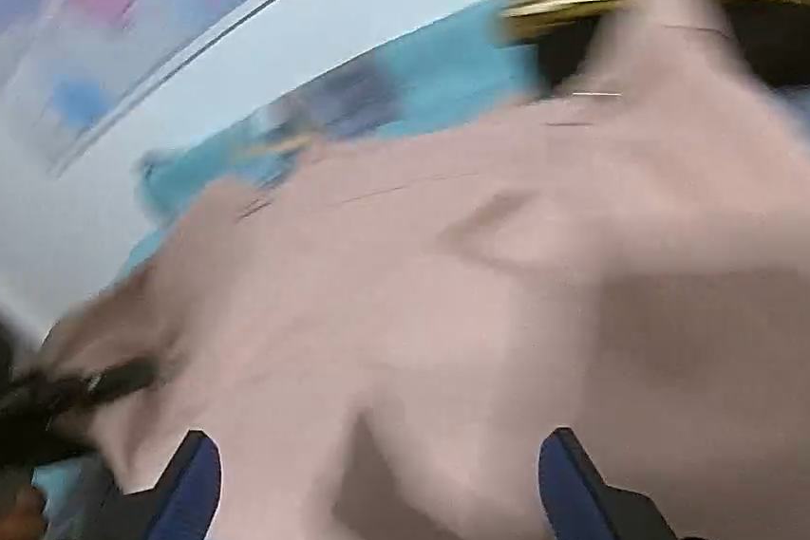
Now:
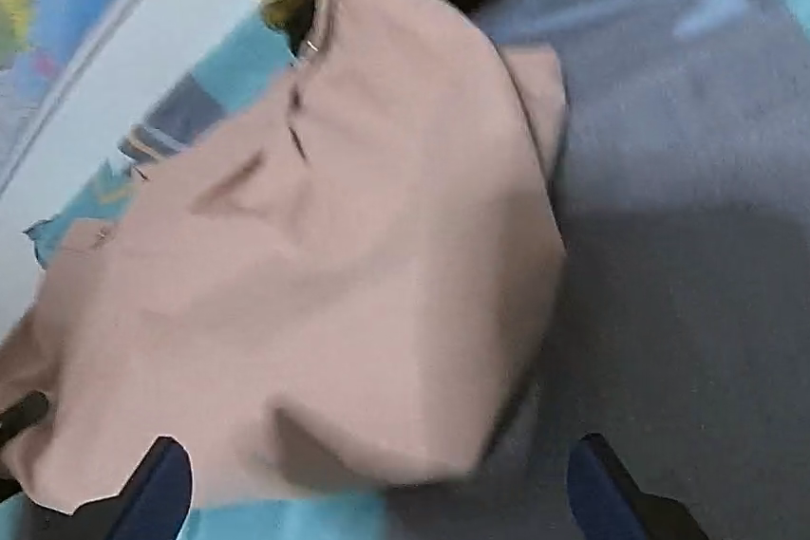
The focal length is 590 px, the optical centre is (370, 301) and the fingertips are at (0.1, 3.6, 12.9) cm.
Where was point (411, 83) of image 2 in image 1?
[732, 181]
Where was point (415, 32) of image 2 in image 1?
[754, 136]
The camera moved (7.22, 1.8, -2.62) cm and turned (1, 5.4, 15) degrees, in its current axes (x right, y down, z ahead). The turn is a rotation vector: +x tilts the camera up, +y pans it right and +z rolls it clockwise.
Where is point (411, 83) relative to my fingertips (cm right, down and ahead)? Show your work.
In image 1: (732, 181)
Lens distortion: too large to triangulate
Depth ≈ 19.4 cm
Right of the camera ≈ 1.4 cm
Down from the camera ≈ -7.6 cm
From the fingertips = (right, down, depth) - fingertips = (1.4, -7.6, 19.4) - (0.1, 3.6, 12.9) = (1.3, -11.2, 6.5) cm
Between the fingers? no
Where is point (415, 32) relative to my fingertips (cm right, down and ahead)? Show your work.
In image 1: (754, 136)
Lens distortion: too large to triangulate
Depth ≈ 19.1 cm
Right of the camera ≈ 1.6 cm
Down from the camera ≈ -9.4 cm
From the fingertips = (right, down, depth) - fingertips = (1.6, -9.4, 19.1) - (0.1, 3.6, 12.9) = (1.5, -13.0, 6.2) cm
Between the fingers? no
